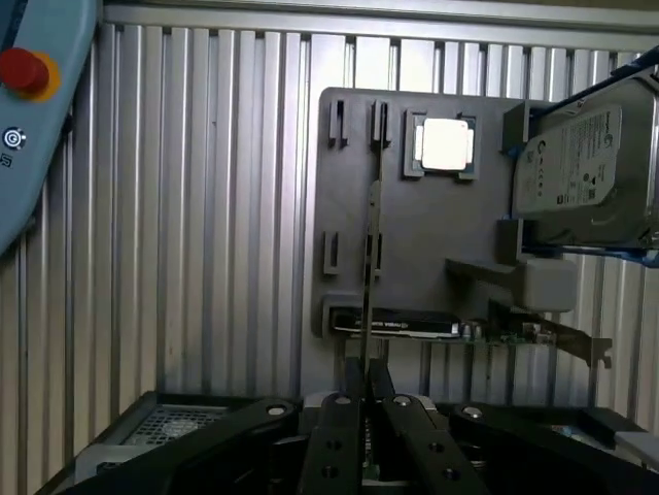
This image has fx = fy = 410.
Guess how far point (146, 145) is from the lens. 34.9 cm
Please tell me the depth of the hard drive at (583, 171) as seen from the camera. 26.3 cm
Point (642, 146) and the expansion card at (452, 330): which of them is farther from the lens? the expansion card at (452, 330)
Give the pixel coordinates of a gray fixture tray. (432, 237)
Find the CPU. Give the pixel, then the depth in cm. (446, 142), 33.9 cm
